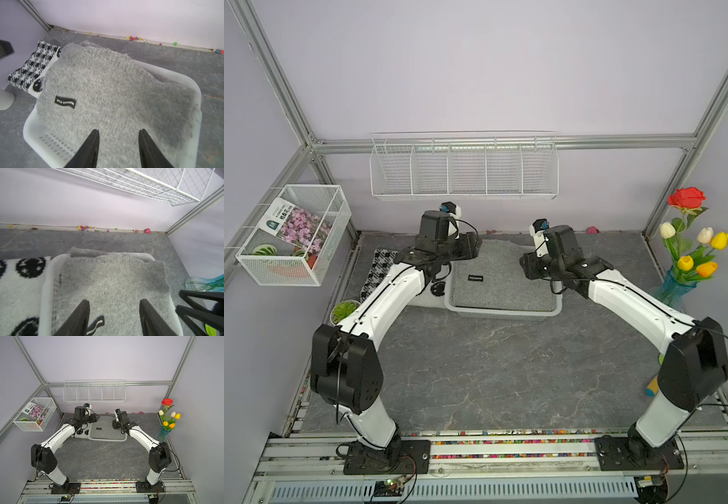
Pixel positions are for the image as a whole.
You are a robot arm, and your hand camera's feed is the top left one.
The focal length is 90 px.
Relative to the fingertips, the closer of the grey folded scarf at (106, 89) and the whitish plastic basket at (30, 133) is the grey folded scarf.
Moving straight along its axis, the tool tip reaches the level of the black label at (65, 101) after 0.107 metres.
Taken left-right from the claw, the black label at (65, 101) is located 0.120 metres to the left.
